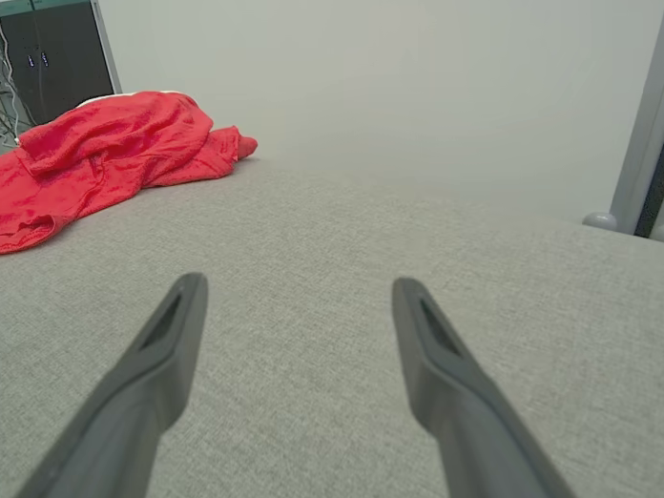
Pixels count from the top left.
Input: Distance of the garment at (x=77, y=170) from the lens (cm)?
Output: 42.8cm
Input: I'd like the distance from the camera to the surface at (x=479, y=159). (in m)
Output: 0.667m
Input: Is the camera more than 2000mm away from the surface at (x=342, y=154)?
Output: Nope
